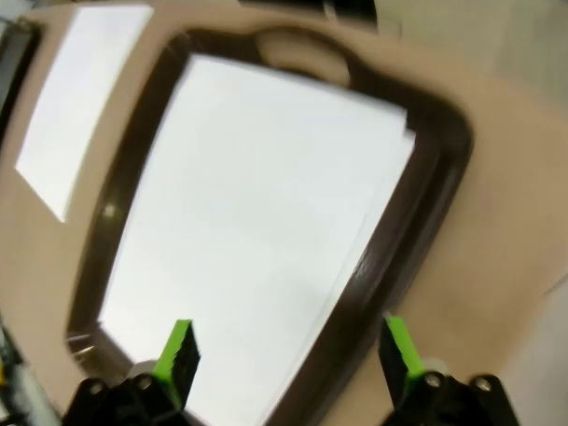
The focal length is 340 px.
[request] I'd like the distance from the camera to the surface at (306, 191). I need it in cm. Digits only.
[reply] 24.7
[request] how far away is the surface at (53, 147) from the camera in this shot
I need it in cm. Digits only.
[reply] 40.2
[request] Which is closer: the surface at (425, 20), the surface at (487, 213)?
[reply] surface at (487, 213)
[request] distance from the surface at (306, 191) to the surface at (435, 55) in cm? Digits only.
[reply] 14.6
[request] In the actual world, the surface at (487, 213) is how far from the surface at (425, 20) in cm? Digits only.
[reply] 115.1
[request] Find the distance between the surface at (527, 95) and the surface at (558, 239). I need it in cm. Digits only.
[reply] 10.7
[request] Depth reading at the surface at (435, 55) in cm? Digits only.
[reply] 21.8
